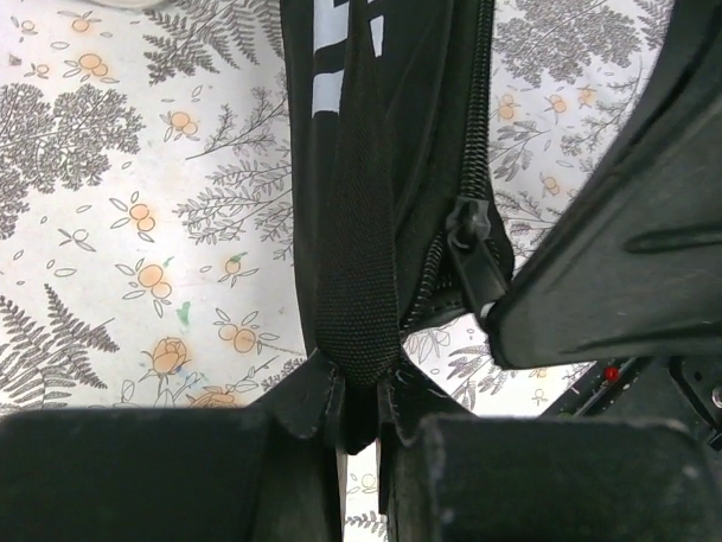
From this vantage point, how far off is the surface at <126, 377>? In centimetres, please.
Roughly 23.4 centimetres.
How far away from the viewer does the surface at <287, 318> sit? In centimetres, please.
Roughly 26.0 centimetres.
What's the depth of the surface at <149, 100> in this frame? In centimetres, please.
Roughly 27.1 centimetres.
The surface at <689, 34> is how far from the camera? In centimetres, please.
Roughly 10.5 centimetres.
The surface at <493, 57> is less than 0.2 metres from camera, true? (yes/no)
No.
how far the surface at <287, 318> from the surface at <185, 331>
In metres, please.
Roughly 0.054 metres.
